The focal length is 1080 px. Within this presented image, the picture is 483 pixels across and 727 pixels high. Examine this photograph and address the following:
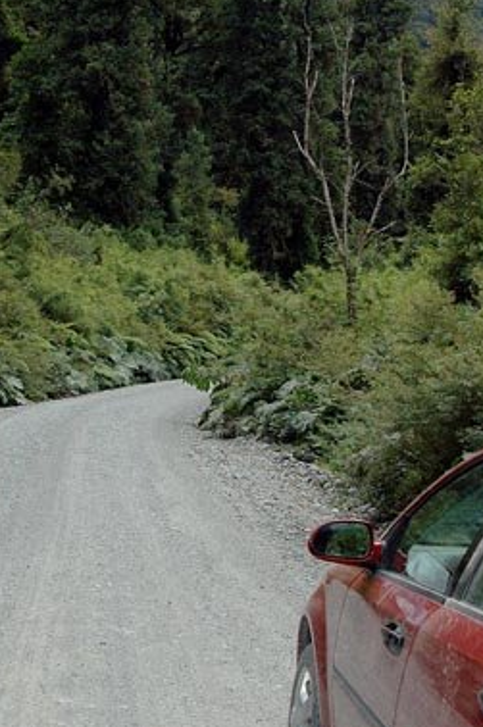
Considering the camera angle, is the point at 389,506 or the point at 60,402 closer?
the point at 389,506

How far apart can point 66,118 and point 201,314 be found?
32.4 feet

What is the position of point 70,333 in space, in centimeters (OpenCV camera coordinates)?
(-473, -83, 2968)

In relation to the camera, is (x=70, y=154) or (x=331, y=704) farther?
(x=70, y=154)

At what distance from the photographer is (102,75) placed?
42356 mm

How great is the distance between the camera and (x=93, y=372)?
1144 inches

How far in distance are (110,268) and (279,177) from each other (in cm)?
1447

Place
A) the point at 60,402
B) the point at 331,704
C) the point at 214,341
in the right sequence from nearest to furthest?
the point at 331,704
the point at 60,402
the point at 214,341

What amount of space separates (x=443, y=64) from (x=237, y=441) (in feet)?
51.2

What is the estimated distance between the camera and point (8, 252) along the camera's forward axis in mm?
30549

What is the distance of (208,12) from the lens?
51.5m

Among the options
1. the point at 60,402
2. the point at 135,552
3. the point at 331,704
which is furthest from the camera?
the point at 60,402

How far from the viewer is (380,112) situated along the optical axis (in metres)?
44.9

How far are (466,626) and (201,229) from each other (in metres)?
46.5

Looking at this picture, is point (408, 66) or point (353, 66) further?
point (408, 66)

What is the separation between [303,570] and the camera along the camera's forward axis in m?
8.70

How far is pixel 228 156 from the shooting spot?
168 ft

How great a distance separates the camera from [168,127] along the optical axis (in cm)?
4766

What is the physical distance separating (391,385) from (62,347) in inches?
759

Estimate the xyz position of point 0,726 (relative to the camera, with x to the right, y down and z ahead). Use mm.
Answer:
(-1104, 1656, 5021)

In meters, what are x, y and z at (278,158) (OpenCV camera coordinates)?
(1.69, -9.49, 49.81)

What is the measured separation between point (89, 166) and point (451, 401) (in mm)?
35724

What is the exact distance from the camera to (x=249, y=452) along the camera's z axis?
1596 centimetres
